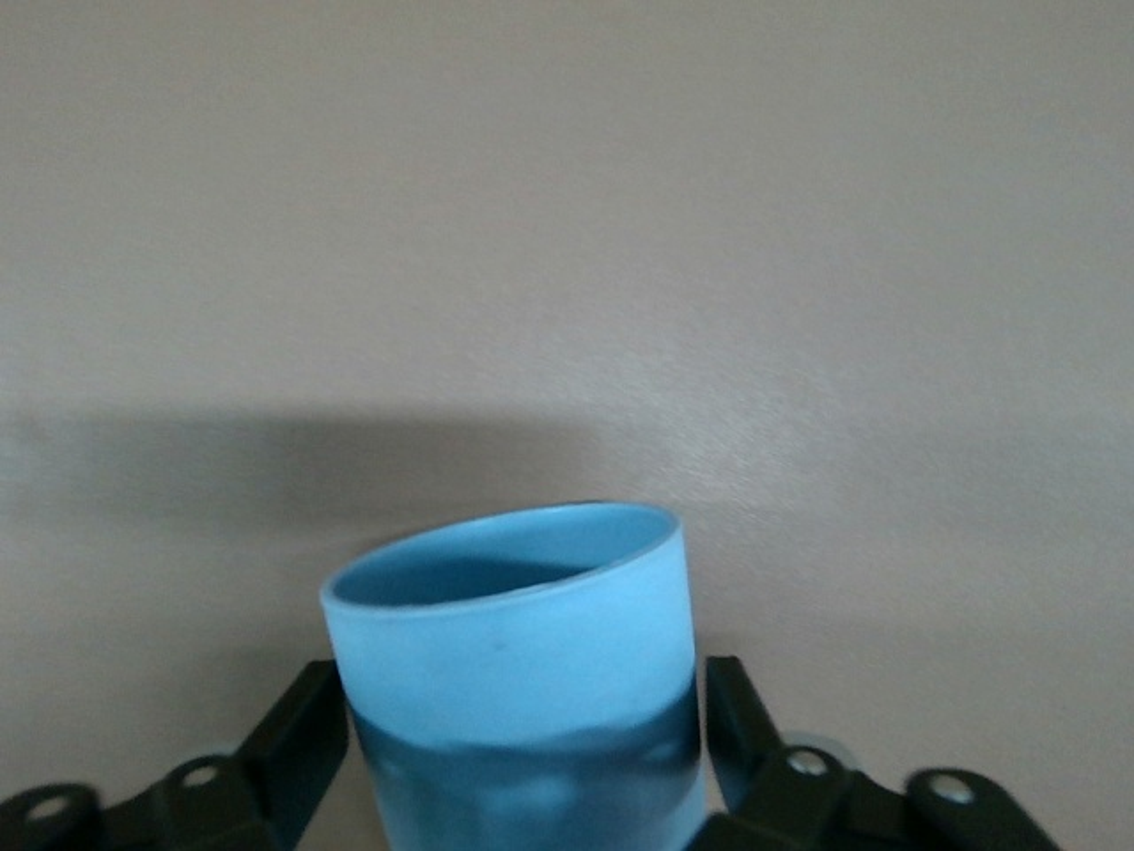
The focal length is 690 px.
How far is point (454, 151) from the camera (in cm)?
19.5
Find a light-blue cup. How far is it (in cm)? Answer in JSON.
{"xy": [514, 648], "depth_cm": 11.7}
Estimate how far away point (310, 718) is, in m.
0.132
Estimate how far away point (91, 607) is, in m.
0.182
